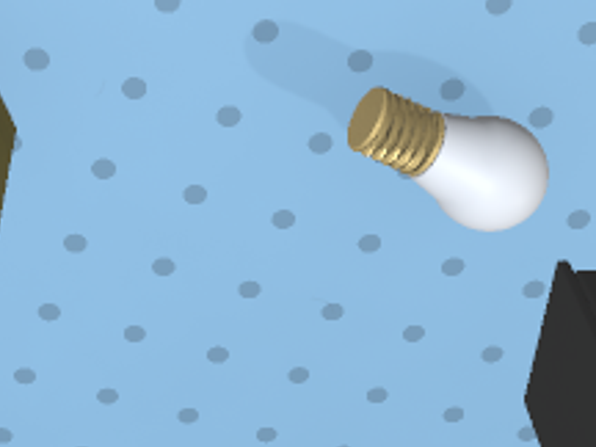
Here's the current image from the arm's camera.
In camera coordinates, the bulb at [456, 158] has a depth of 28 centimetres.
In this image, the depth of the spot at pixel [131, 191] is roughly 30 centimetres.
The spot at pixel [572, 186] has a depth from the camera of 31 centimetres.
From the look of it, the spot at pixel [266, 84] is 29 centimetres from the camera.
